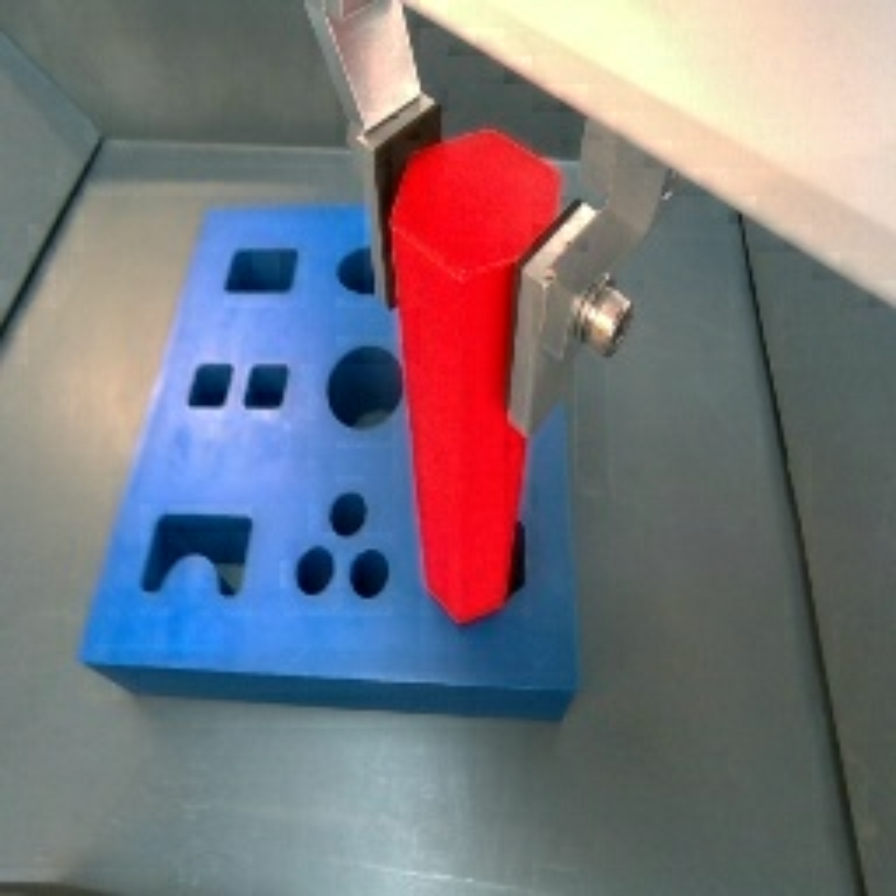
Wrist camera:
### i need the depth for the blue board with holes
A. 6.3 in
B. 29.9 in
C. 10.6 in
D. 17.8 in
C. 10.6 in

